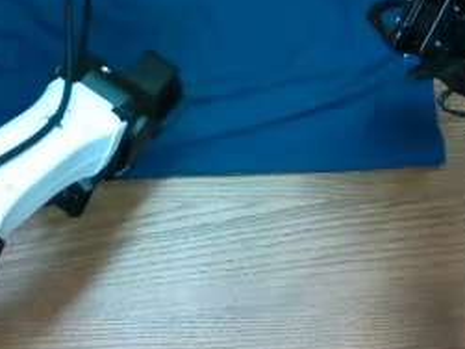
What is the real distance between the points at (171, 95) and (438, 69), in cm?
22.4
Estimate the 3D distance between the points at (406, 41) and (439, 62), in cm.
3.2
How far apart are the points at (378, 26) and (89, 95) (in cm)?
28.9
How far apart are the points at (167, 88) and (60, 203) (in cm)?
15.2
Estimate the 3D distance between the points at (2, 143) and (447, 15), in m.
0.380
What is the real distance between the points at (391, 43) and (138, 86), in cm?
22.3
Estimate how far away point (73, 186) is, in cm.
73.9
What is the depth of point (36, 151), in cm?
53.8
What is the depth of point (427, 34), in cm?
68.1
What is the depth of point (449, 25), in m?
0.687
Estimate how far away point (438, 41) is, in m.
0.686
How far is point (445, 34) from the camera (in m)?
0.687
